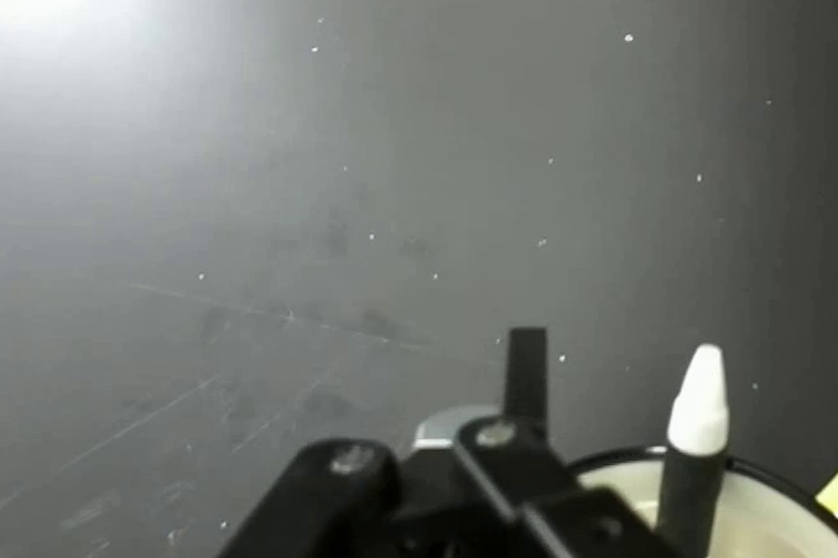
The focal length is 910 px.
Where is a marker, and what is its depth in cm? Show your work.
Position in the image: (698, 420)
Endpoints: (665, 452), (725, 460)
Size in pixels = √((725 − 665)² + (460 − 452)²) = 61 px
Real size ≈ 1.1 cm
Distance from the camera = focal length × real size ÷ size in pixels = 910 × 1.1 ÷ 61 = 16.4 cm
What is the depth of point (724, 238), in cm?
28.0
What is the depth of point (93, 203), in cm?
34.5
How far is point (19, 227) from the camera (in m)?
0.350
